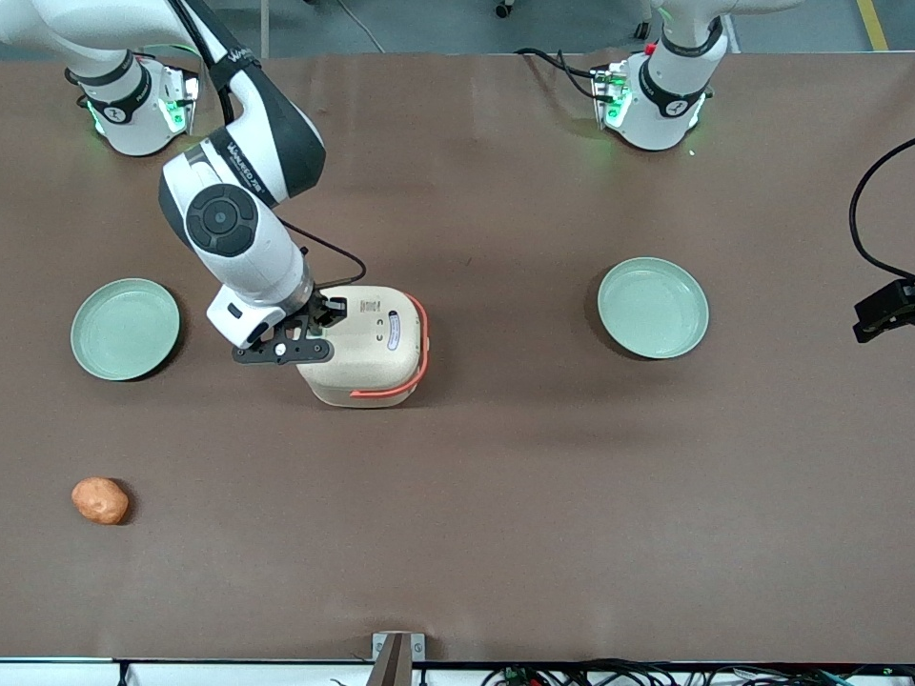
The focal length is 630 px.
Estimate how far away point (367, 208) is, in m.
1.24
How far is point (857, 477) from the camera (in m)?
1.04
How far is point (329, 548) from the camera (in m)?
1.01
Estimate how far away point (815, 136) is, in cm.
128.9
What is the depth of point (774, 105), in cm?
131.3
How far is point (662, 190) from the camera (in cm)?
123.8
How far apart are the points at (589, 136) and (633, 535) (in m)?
0.79
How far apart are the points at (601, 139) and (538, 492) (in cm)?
73.4
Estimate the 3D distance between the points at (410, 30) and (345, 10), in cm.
27.6
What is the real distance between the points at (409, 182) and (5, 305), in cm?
80.2
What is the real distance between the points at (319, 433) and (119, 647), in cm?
44.6
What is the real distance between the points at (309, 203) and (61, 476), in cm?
66.8
